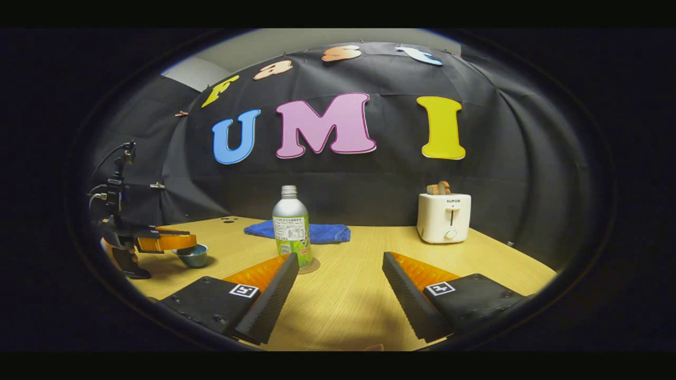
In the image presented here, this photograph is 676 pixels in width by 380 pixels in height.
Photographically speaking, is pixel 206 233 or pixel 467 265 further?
pixel 206 233

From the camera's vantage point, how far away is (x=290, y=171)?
0.600 meters

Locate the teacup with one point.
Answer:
(194, 257)

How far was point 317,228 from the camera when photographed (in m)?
0.549

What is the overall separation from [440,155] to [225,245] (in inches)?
28.81

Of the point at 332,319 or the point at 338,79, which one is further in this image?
the point at 338,79

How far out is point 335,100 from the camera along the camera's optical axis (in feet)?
1.687

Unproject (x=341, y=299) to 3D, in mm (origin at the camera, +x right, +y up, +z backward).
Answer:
(3, -163, -188)

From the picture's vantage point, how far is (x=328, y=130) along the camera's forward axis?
1.775 feet

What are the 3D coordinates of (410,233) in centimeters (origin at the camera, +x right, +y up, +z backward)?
(23.3, -14.3, -50.1)

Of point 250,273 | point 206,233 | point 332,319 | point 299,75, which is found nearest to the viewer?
point 250,273

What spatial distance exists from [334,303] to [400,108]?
62.1cm

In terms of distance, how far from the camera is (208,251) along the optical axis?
0.984ft

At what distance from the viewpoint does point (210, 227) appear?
49.8cm

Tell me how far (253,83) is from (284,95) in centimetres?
22.8

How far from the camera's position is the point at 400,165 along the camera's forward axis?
1.722 ft

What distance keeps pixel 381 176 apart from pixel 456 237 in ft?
1.065

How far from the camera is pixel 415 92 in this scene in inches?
17.84
